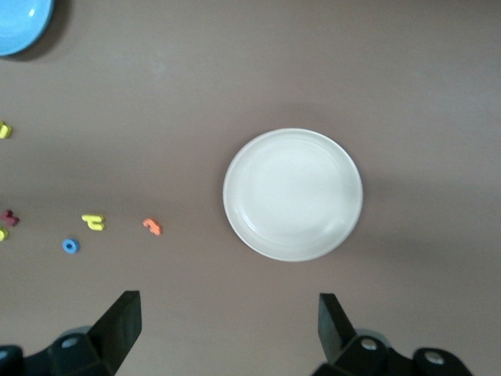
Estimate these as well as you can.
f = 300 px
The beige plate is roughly eight inches across.
